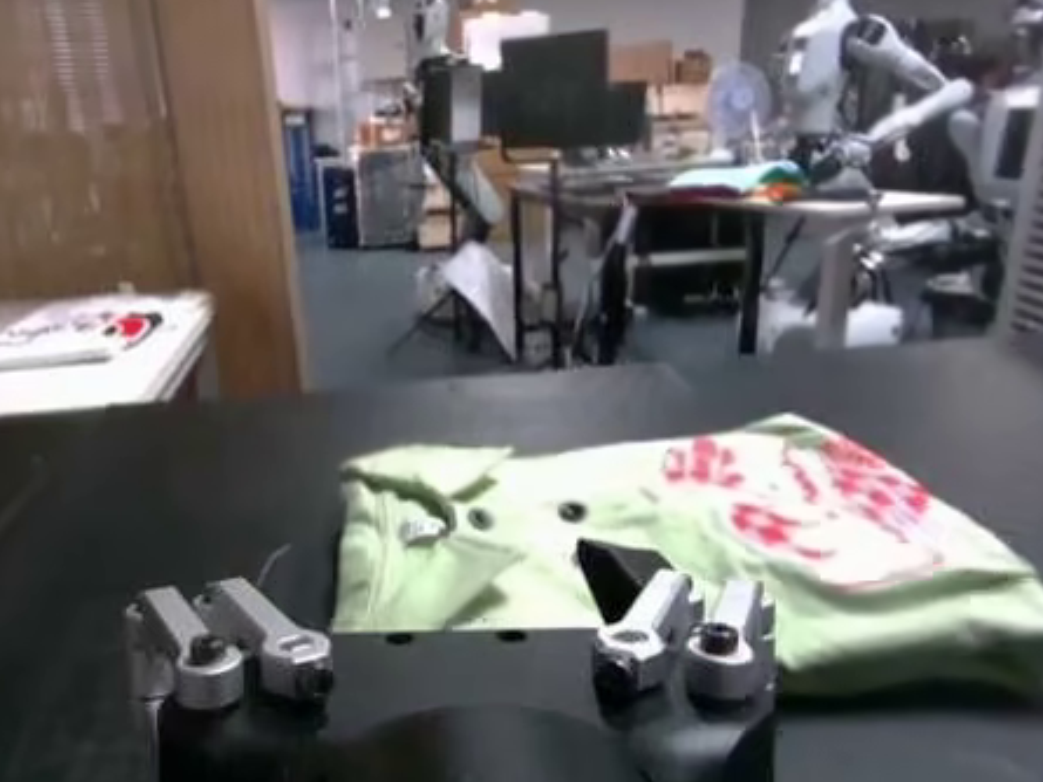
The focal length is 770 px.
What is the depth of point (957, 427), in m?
0.550
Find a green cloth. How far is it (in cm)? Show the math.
Pixel: (769, 504)
Endpoints: (345, 525), (1032, 570)
Apparent size = sqrt((1032 - 345)**2 + (570 - 525)**2) = 688 px
True size ~ 30.2 cm
Distance from the camera = focal length * true size / apparent size = 770 * 30.2 / 688 = 33.8 cm
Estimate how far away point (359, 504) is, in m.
0.418
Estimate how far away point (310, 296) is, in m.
4.888
